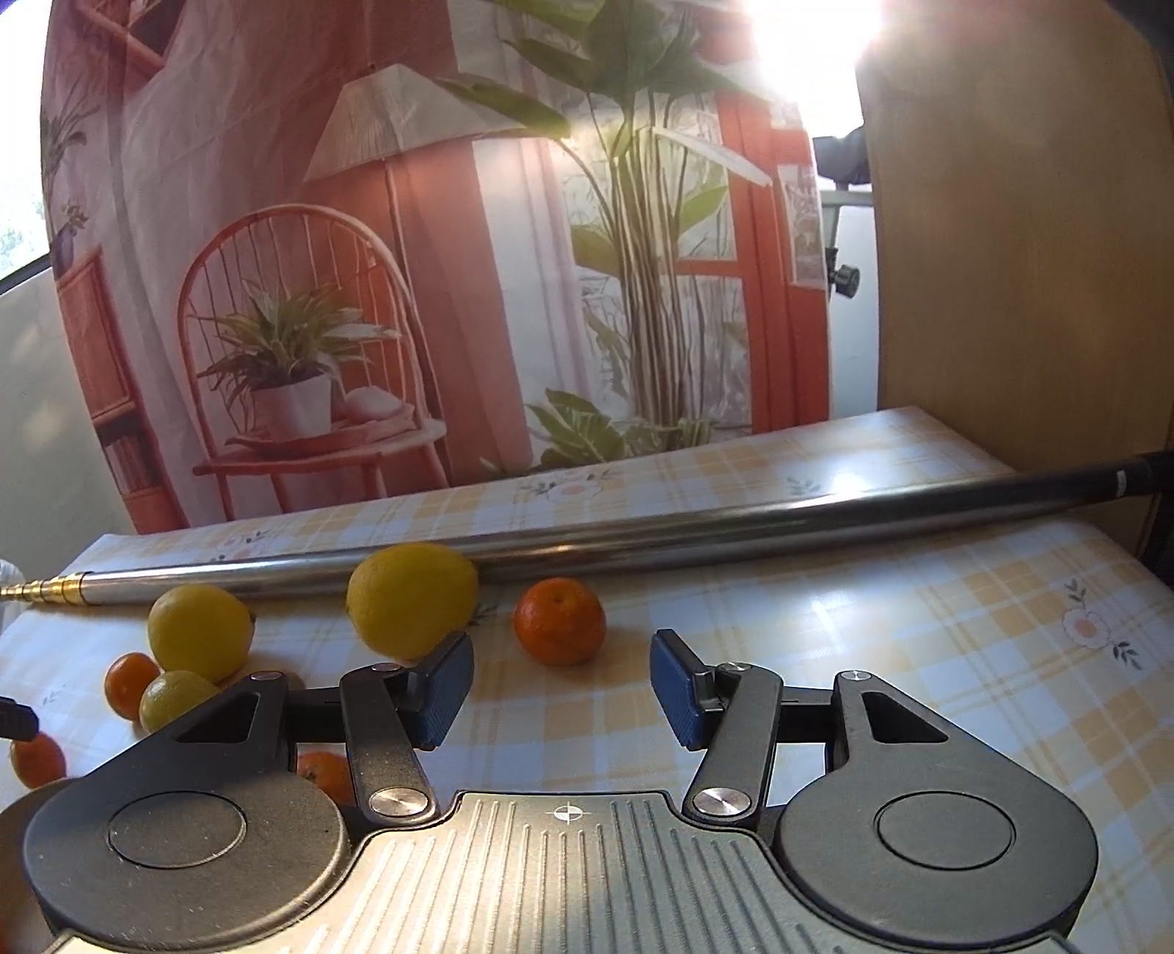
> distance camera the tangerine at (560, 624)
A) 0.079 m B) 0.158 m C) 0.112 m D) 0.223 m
D) 0.223 m
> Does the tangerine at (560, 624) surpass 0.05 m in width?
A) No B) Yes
A) No
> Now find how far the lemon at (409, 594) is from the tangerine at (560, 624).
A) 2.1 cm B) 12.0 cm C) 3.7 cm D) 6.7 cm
D) 6.7 cm
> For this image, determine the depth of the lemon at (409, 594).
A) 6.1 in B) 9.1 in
B) 9.1 in
